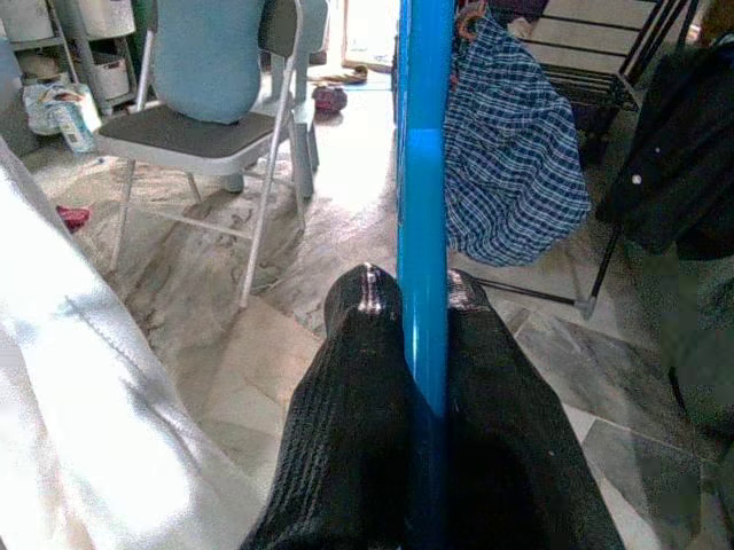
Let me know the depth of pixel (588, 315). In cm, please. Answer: Roughly 119.2 cm.
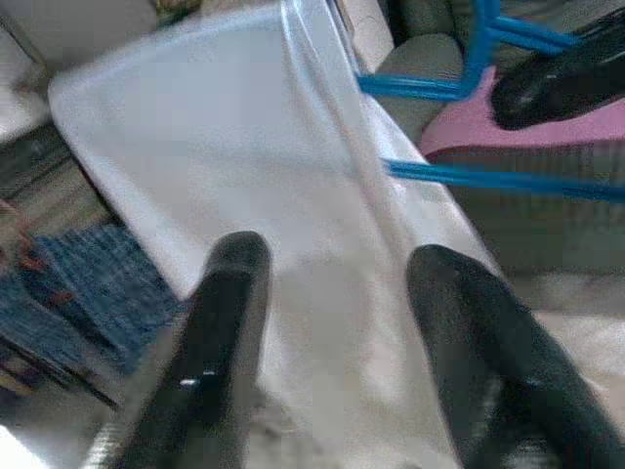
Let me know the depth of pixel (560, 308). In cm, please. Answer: Roughly 92.1 cm.
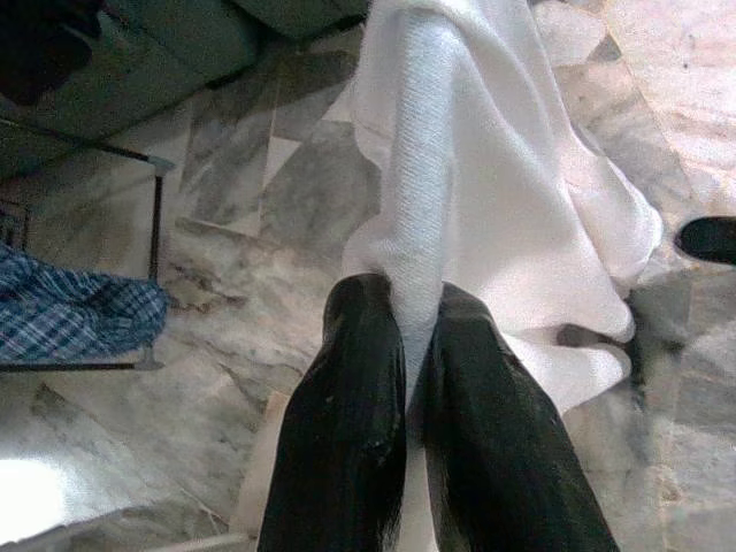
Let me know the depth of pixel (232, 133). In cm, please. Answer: Roughly 112.1 cm.
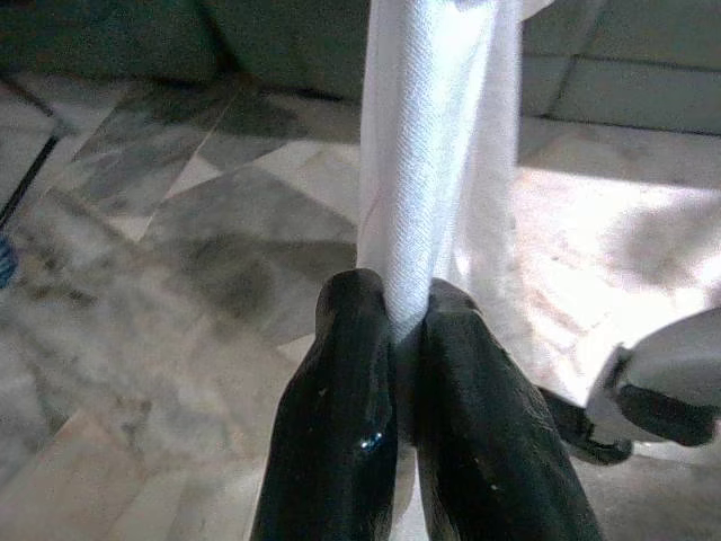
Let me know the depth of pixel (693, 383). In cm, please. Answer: Roughly 38.2 cm.
